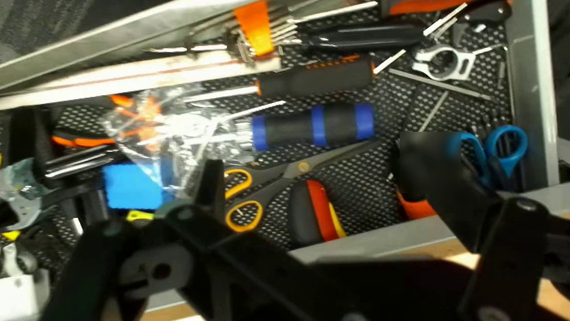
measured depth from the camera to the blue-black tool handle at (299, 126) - 371 millimetres
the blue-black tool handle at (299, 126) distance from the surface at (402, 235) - 141 millimetres
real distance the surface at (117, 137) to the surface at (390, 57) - 292 millimetres
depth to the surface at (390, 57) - 365 millimetres
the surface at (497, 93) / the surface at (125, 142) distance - 382 millimetres
